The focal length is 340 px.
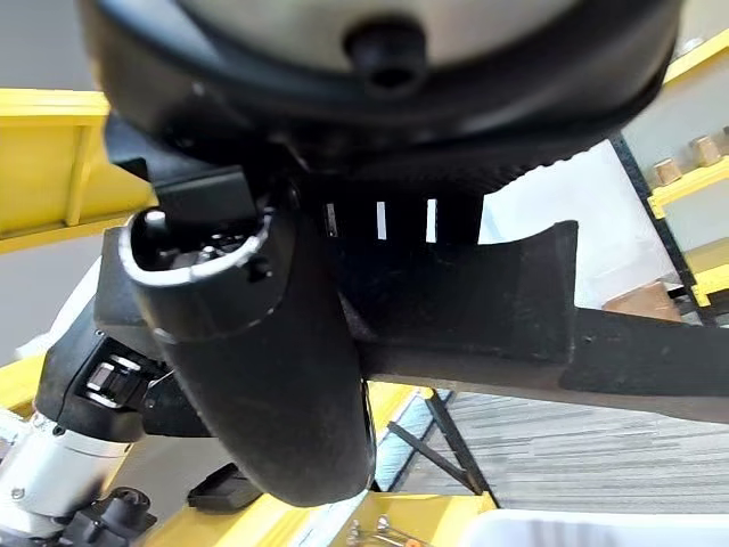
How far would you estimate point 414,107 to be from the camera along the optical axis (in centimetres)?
5.0

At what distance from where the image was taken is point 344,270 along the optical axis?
0.09 m

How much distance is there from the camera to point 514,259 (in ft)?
0.28

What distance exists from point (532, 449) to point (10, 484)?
1389mm

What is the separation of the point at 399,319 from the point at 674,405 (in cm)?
7.0

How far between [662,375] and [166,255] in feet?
0.36

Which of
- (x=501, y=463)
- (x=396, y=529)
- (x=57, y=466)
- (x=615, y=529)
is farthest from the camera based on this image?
(x=501, y=463)

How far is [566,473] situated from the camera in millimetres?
1046

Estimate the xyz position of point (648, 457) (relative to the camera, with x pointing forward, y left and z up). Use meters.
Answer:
(0.932, -0.762, -0.473)

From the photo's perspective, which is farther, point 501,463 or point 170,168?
point 501,463

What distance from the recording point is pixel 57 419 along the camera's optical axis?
164 millimetres

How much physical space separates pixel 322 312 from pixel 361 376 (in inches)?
0.96

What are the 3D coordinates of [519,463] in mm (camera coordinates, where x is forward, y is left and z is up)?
(1198, -532, -624)

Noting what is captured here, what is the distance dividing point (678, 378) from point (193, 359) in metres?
0.11

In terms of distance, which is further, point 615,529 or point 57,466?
point 615,529

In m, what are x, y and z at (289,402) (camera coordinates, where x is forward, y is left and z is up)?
(0.070, 0.015, -0.024)

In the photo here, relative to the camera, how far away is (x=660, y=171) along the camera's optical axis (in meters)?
1.22

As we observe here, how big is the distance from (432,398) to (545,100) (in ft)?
3.07

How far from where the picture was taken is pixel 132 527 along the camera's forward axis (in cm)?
17.7

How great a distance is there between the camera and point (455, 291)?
0.281 ft

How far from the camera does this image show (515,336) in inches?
3.10

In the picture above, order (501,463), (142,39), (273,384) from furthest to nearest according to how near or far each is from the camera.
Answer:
(501,463), (273,384), (142,39)
